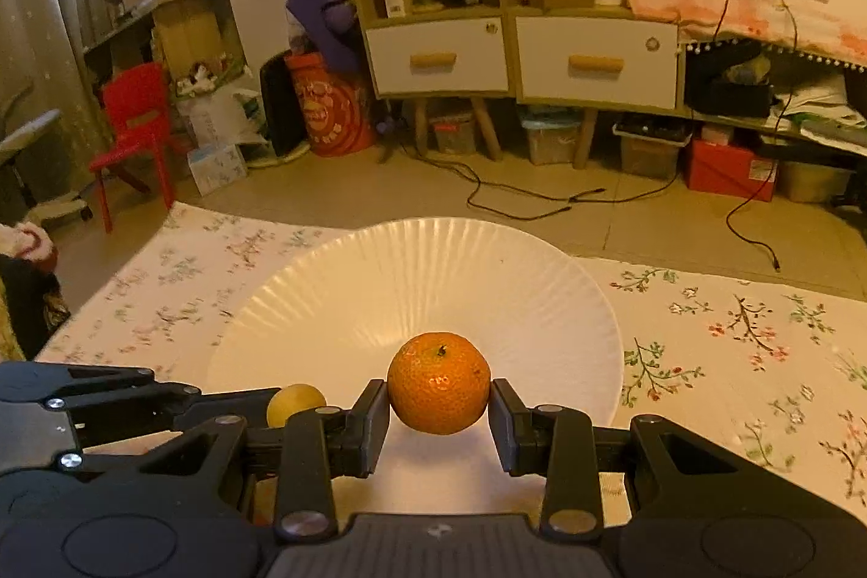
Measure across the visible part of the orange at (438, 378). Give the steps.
True size ≈ 3.2 cm
Edges: (432, 433), (444, 332)
Apparent size = √((444 - 432)² + (433 - 332)²) = 102 px
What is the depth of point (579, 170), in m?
1.050
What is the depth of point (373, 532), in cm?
5.5
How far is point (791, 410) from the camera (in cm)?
17.7
